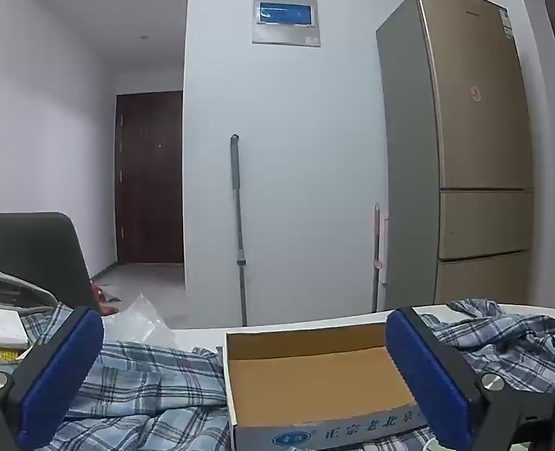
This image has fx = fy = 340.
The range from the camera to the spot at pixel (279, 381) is 0.37 m.
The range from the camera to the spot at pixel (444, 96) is 1.06 m.
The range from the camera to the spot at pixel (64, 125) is 2.52 m.
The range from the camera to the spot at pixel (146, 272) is 3.77 m.
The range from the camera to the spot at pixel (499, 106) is 1.09 m.
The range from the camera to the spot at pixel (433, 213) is 1.18 m.
